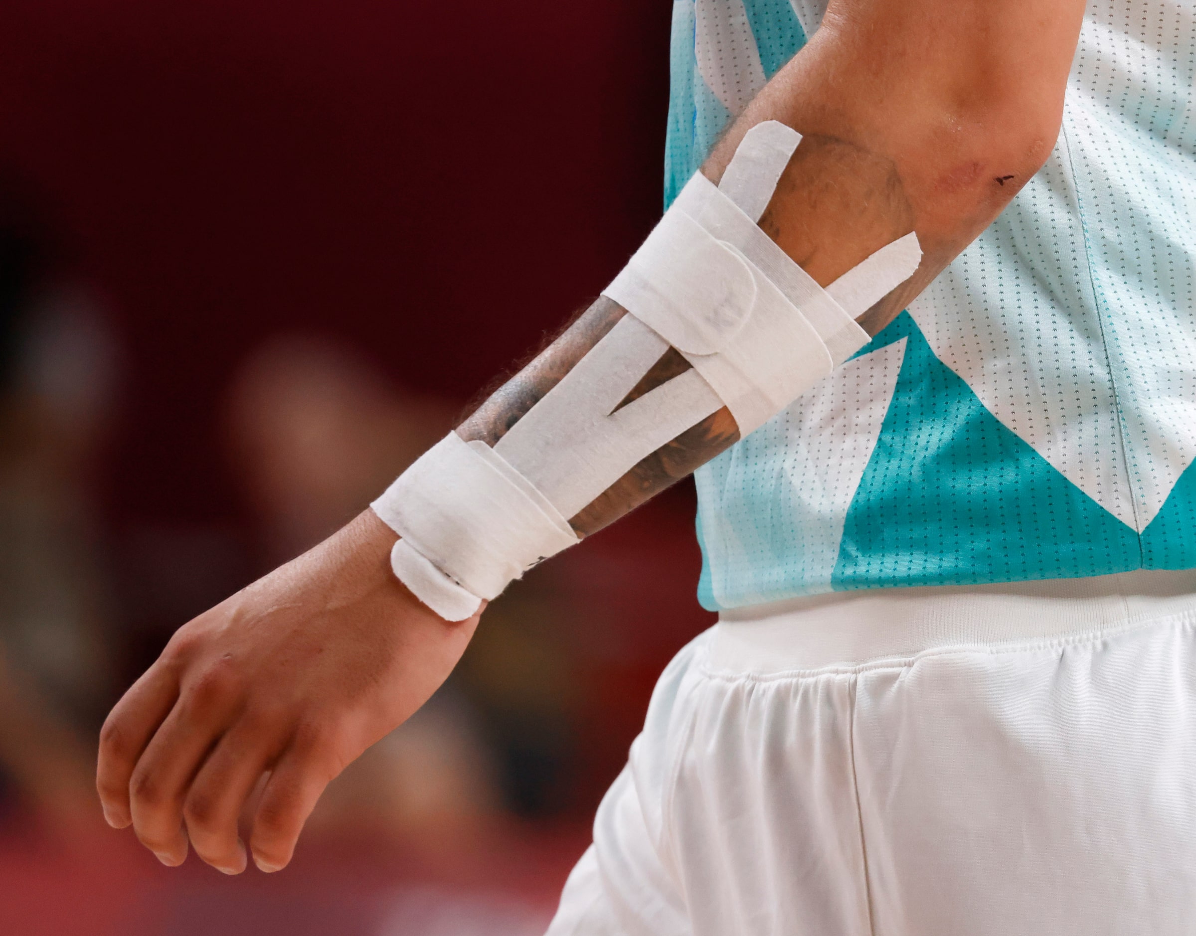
[request] Please tell me how long the white athletic tape at pixel column 588, row 418 is. No need to be exact.
[reply] Best guess, 10 in.
